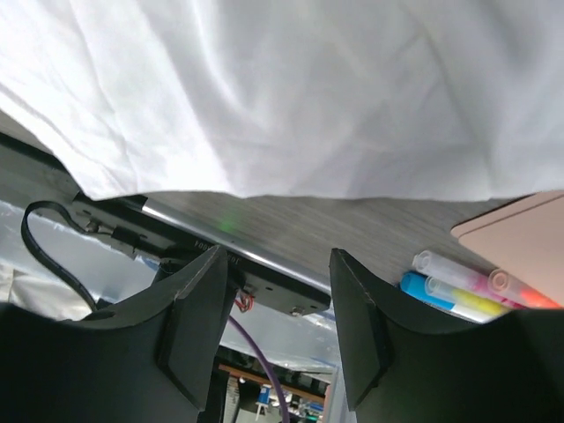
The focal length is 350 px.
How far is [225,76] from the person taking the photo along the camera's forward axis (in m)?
0.107

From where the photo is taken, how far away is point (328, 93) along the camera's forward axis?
0.105m

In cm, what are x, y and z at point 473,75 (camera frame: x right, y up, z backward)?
(4.9, 3.5, -8.8)

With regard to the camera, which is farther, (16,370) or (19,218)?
(19,218)

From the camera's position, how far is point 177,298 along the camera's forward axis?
8.5cm

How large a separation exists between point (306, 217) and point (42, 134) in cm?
13.8

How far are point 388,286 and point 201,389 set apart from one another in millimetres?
63

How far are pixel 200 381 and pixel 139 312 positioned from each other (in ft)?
0.131

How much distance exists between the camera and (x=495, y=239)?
143 millimetres

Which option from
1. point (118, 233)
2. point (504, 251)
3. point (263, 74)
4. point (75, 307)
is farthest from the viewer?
point (75, 307)

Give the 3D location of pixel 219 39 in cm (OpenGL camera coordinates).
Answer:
(-1.8, 4.8, -9.6)

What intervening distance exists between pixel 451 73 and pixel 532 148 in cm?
3.1

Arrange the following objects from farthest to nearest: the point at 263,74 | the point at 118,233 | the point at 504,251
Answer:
the point at 118,233 > the point at 504,251 > the point at 263,74

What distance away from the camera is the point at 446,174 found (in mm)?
122

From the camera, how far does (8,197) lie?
27.6cm

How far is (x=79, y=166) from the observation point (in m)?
0.184

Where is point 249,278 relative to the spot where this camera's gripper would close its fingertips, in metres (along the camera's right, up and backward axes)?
(-0.023, -0.033, -0.114)

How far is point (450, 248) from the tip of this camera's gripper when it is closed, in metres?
0.084

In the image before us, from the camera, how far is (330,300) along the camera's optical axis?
0.884 feet

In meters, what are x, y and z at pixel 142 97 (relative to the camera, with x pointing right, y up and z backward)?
(-0.052, 0.042, -0.126)

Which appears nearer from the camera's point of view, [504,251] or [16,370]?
[16,370]

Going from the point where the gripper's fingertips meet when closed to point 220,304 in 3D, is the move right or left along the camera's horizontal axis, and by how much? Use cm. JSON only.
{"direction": "left", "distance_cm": 2.1}

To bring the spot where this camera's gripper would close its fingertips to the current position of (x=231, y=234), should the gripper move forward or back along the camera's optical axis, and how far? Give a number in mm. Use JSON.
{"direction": "forward", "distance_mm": 79}

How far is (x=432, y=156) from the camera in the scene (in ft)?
0.384

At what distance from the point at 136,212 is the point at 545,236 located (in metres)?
0.227

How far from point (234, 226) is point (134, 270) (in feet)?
0.697

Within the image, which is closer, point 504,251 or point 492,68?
point 492,68
